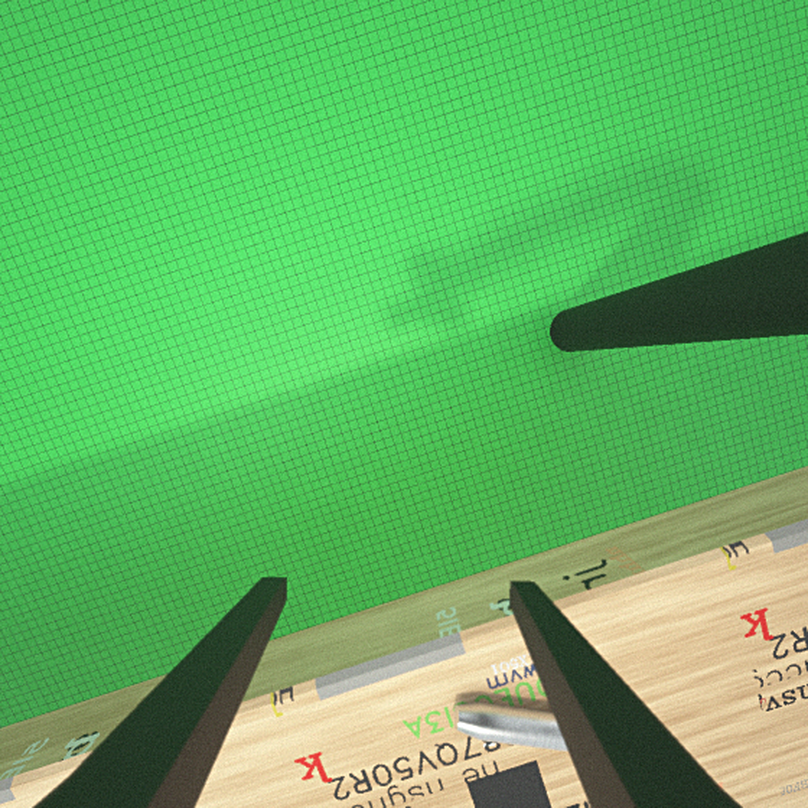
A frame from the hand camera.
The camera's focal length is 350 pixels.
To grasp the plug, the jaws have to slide right.
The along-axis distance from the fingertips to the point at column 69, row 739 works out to 1 centimeter.
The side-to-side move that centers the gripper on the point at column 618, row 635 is 7 centimeters to the right.
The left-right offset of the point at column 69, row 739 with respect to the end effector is 12 centimeters to the left.
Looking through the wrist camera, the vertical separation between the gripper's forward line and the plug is 4 centimeters down.
